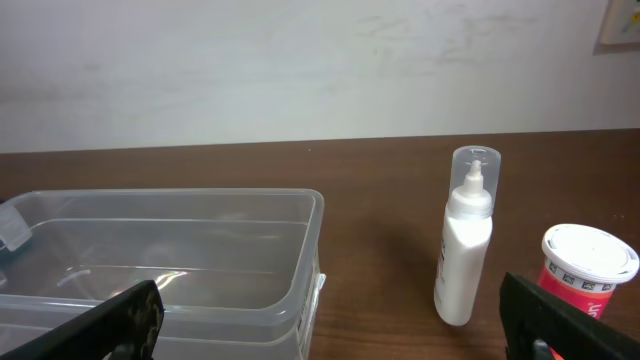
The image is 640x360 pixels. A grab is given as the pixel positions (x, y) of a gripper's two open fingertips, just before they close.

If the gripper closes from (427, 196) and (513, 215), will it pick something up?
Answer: Yes

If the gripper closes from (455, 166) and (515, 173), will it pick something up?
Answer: No

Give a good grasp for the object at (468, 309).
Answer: [[426, 189], [517, 196]]

